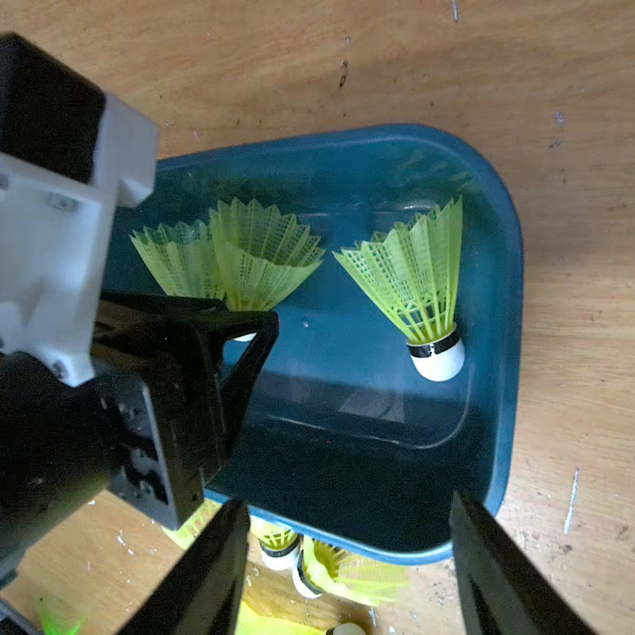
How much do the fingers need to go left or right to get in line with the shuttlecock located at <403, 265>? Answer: It comes to 2.7 centimeters right.
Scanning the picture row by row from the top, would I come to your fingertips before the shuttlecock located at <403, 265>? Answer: No.
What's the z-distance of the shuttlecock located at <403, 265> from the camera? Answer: Depth: 15.2 centimeters.
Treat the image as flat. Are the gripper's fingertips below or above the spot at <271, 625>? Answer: In the image, the gripper's fingertips are above the spot at <271, 625>.
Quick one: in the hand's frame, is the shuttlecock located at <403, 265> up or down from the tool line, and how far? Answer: About 3.8 centimeters up.
